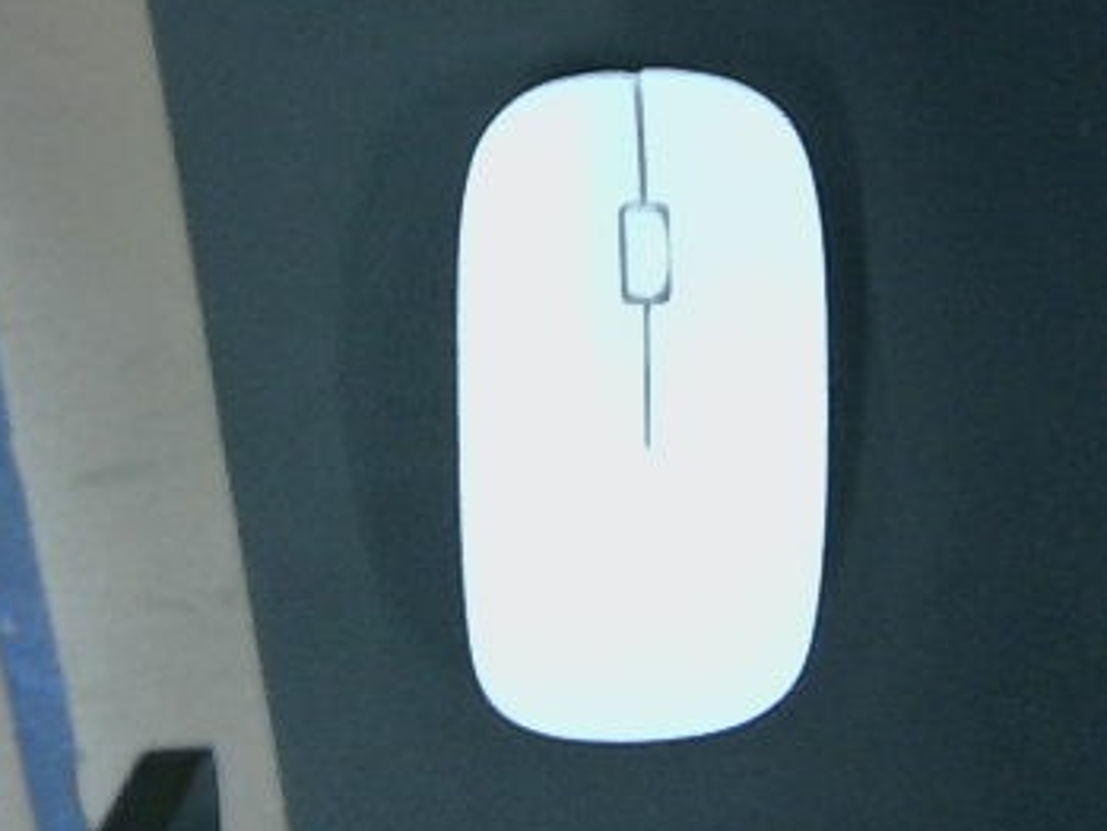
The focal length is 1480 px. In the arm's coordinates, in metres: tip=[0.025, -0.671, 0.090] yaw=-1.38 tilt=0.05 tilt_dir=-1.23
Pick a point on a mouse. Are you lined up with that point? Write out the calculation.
Mouse: pixel (645, 372)
Going straight down, the gripper lands at: (597, 536)
Error right in the picture ≈ 0.008 m
Error up in the picture ≈ 0.028 m
Picture right, in the arm's axes = (cos(yaw), sin(yaw)) = (cos(-1.38), sin(-1.38)) = (0.190, -0.982)
Picture up, in the arm's axes = (-sin(yaw), cos(yaw)) = (0.982, 0.190)
Move = error right · picture right + error up · picture up = 0.008 · (0.190, -0.982) + 0.028 · (0.982, 0.190) = (0.029, -0.003) m
Target = tip + move = (0.025, -0.671) + (0.029, -0.003) = (0.054, -0.674) m
Distance to move = √(0.029² + (-0.003)²) = 0.029 m
Lined up (within 0.02 m)? 0.029 ≥ 0.02, so no
